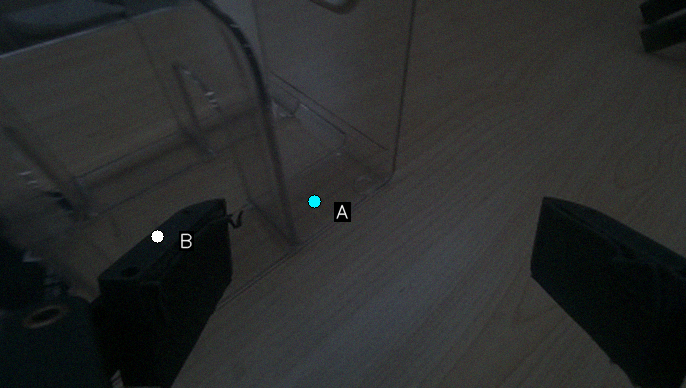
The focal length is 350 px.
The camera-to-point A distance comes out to 22 centimeters.
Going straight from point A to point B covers 15 centimeters.
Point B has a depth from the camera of 7 centimeters.
